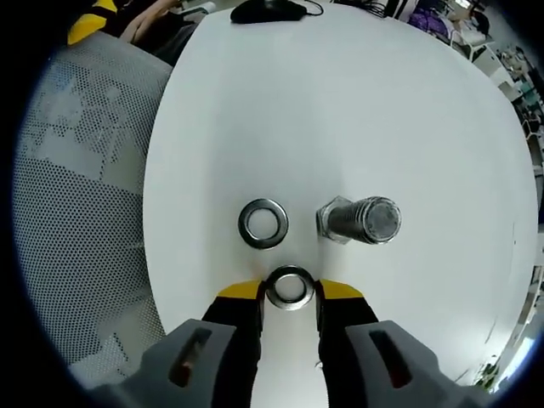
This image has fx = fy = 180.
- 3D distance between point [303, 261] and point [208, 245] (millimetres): 73
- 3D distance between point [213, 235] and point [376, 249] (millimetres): 127
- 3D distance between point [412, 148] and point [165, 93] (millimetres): 272
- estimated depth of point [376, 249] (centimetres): 12.3
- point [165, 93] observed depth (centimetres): 14.8
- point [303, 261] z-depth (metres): 0.125
